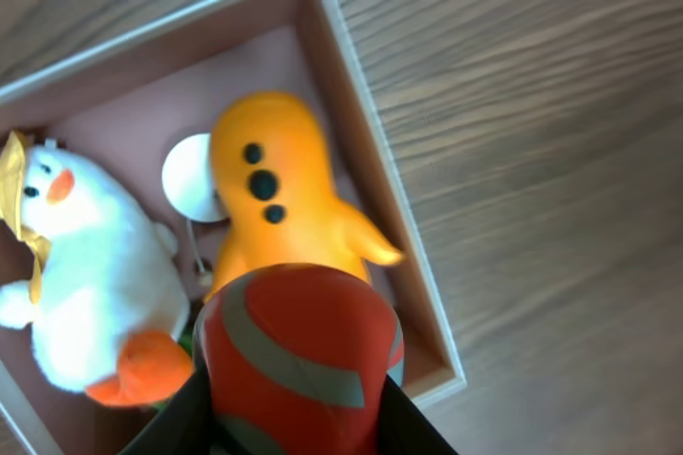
Question: Exercise: find the lateral displacement from the fingertips to the plush duck near (102, 300). Use cm.
Answer: Left 8.9 cm

Question: lateral offset of the box near (136, 93) from the gripper fingers (cm)?
Answer: Left 9.0 cm

Question: How far is the orange toy near (297, 226) from the end of the gripper fingers (cm)?
Answer: About 10.8 cm

Question: How far ahead of your fingertips is the plush duck near (102, 300), counting only the way the gripper faces (cm)?
Answer: About 9.2 cm

Question: Tell me whether the box near (136, 93) is above or below the gripper axis in the wrist view, and how far. Use cm.
Answer: Up 4.0 cm

